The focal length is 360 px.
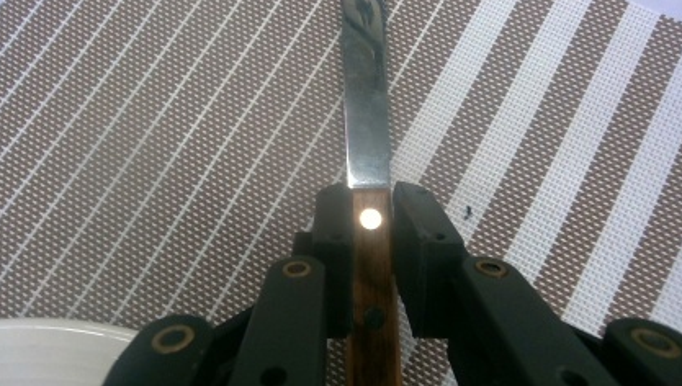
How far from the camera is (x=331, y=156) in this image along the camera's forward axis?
113 millimetres

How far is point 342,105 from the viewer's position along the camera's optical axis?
0.112 m

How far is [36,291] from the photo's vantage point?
111 mm

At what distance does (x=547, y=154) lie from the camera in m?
0.115

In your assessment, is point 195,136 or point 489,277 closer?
point 489,277

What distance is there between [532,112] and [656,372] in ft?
0.288

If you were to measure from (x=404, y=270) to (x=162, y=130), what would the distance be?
3.65 inches

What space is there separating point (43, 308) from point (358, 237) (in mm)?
103

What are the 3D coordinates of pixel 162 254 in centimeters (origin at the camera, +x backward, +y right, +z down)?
(-11.2, -5.7, 1.9)

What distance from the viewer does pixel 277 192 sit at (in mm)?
115

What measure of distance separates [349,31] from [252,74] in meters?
0.041

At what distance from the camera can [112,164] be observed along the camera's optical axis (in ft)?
0.386

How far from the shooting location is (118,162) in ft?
0.387

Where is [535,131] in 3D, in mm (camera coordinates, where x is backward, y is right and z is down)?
(-116, 64, -20)

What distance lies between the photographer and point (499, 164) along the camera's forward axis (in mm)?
115

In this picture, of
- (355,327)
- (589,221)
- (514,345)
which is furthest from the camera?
(589,221)

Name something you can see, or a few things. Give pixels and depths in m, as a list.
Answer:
- striped placemat (157, 120): 0.120 m
- steel blade (368, 102): 0.095 m

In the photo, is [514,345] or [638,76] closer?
[514,345]
